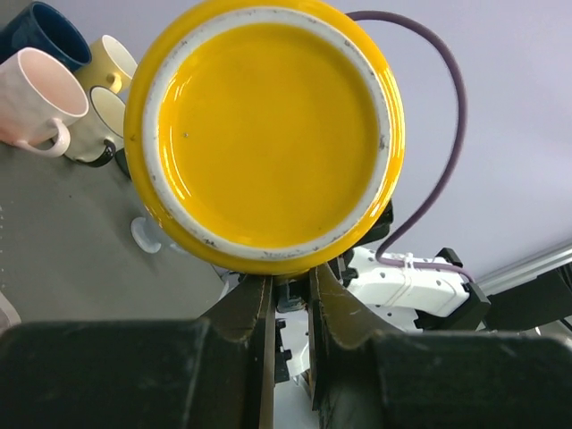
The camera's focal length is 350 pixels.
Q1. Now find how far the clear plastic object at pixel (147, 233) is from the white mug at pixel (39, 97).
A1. 25.0 cm

